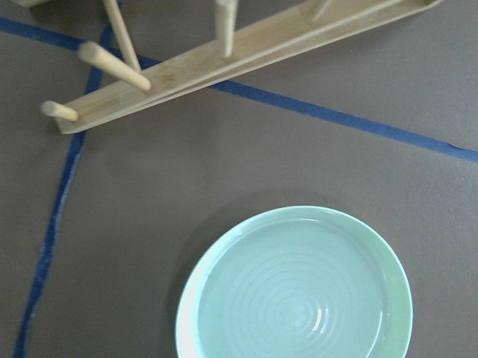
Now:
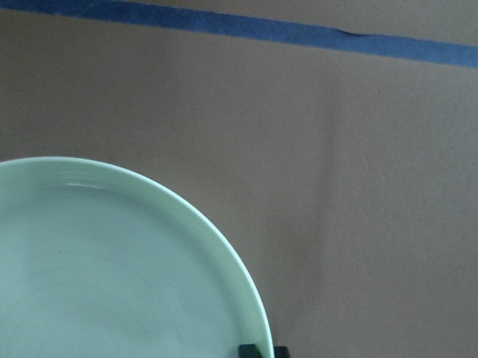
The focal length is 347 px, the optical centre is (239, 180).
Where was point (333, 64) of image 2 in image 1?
[455, 167]
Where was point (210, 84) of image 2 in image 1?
[396, 170]
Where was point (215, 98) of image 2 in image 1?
[398, 177]
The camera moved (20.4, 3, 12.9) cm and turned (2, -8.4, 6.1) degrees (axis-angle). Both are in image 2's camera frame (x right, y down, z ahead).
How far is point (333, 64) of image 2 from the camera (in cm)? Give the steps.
Same point in image 1: (455, 167)
Lens distortion: small
Without the rotation = (455, 167) rotated by (-2, 8.4, -6.1) degrees = (530, 150)
Shift in x = 530 − 333 = 197 px
Pixels from centre = 530 − 239 = 291 px
Depth = (focal length × move right − pixels from centre × move ahead) ÷ shift = (347 × 20.4 − 291 × 12.9) ÷ 197 = (7078.8 − 3753.9) ÷ 197 = 3324.9 ÷ 197 = 16.9 cm
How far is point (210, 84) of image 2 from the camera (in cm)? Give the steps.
Same point in image 1: (396, 170)
Lens distortion: small
Without the rotation = (396, 170) rotated by (-2, 8.4, -6.1) degrees = (460, 161)
Shift in x = 460 − 210 = 250 px
Pixels from centre = 460 − 239 = 221 px
Depth = (focal length × move right − pixels from centre × move ahead) ÷ shift = (347 × 20.4 − 221 × 12.9) ÷ 250 = (7078.8 − 2850.9) ÷ 250 = 4227.9 ÷ 250 = 16.9 cm
